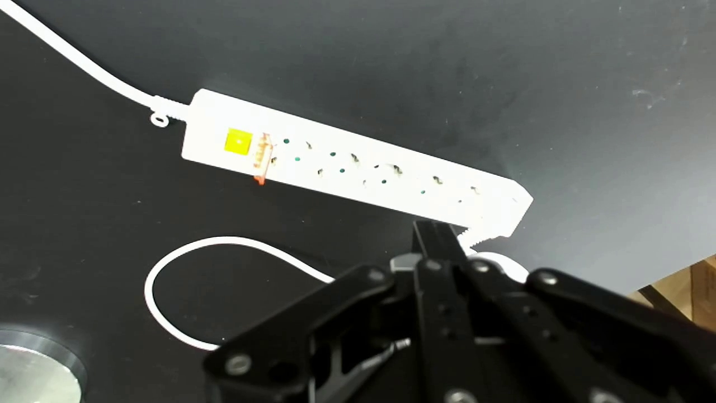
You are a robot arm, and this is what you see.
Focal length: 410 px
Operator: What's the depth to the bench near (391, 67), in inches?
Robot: approximately 14.0in
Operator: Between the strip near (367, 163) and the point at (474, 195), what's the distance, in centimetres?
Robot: approximately 11.7cm
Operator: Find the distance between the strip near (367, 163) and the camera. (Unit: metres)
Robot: approximately 0.369m
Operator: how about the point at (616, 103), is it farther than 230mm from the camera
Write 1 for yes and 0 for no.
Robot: 1
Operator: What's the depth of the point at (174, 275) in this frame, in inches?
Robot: approximately 16.9in
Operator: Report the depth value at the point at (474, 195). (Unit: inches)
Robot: approximately 16.0in
